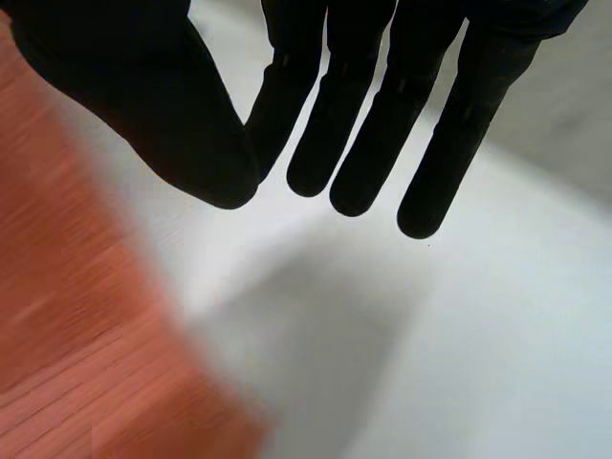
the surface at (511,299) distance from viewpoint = 24.2 centimeters
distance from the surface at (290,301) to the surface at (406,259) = 9.2 centimeters
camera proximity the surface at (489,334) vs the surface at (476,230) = The surface at (489,334)
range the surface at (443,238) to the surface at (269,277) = 14.4 centimeters
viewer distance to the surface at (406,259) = 24.4 centimeters
